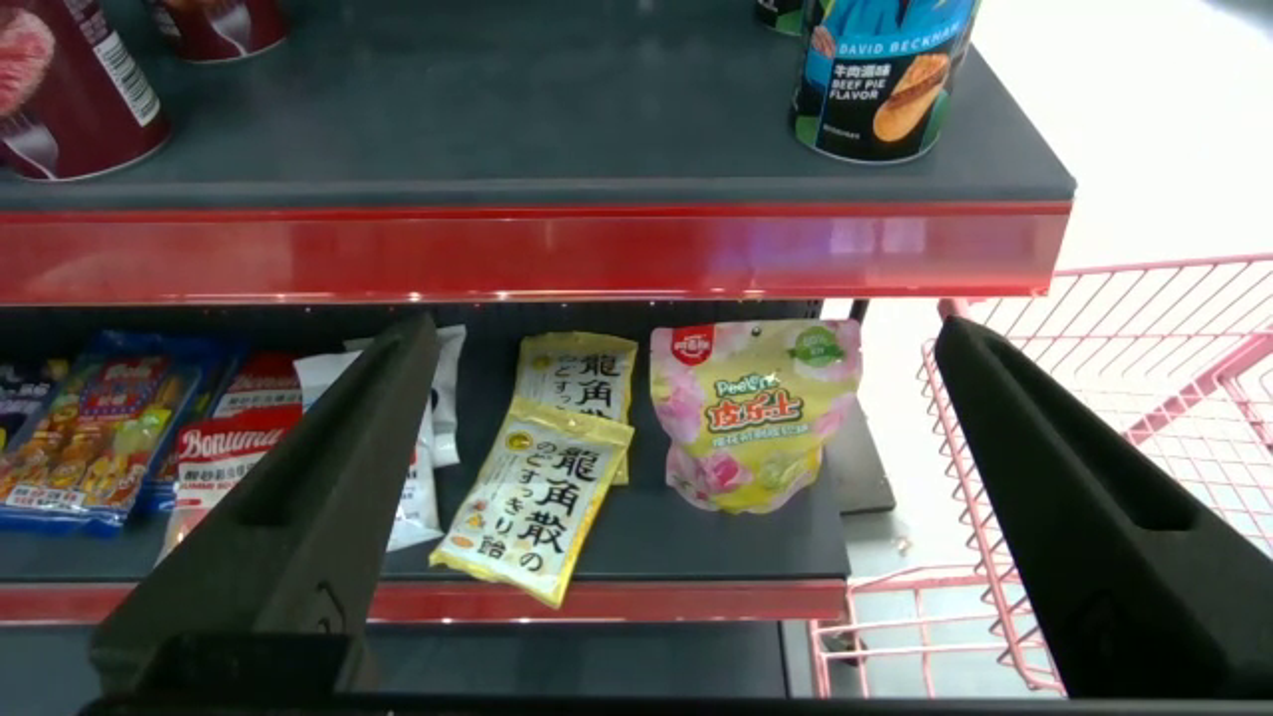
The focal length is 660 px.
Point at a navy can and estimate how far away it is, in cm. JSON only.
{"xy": [886, 46], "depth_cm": 24.4}
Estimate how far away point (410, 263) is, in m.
0.274
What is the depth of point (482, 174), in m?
0.275
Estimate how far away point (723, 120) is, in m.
0.307
